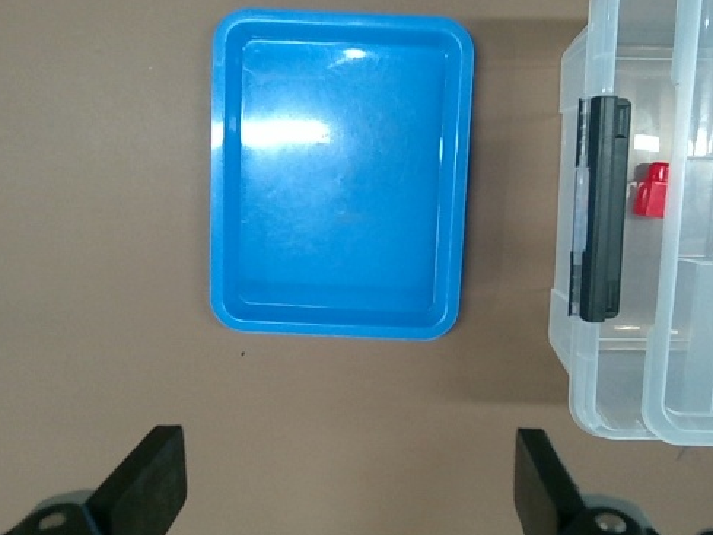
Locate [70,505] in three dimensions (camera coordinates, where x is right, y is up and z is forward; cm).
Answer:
(-5.6, -4.7, 11.5)

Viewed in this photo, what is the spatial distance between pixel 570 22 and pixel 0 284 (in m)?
0.681

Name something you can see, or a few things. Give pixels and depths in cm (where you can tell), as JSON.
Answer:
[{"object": "black handle clip", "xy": [602, 207], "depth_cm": 43.0}, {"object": "red block", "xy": [653, 188], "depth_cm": 56.0}, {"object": "box", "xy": [599, 375]}, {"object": "empty blue tray", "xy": [228, 184], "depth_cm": 60.0}]

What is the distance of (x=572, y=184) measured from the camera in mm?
574

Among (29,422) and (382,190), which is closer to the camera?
(382,190)

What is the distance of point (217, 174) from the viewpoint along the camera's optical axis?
1.938 feet

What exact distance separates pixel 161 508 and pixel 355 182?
0.494 meters

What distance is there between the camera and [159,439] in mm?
143

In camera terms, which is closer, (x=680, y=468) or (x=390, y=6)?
(x=390, y=6)

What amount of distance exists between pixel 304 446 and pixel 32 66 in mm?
508

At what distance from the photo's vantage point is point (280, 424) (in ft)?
2.155

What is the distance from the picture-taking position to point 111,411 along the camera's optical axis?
26.10 inches

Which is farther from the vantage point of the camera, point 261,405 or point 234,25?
point 261,405

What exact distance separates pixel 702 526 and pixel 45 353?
2.584 ft

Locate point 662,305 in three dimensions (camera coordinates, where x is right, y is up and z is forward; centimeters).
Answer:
(24.5, -3.0, 43.9)

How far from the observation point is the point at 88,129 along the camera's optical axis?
61.2 cm

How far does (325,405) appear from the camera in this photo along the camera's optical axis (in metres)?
0.651

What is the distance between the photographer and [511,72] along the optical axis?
0.582 meters
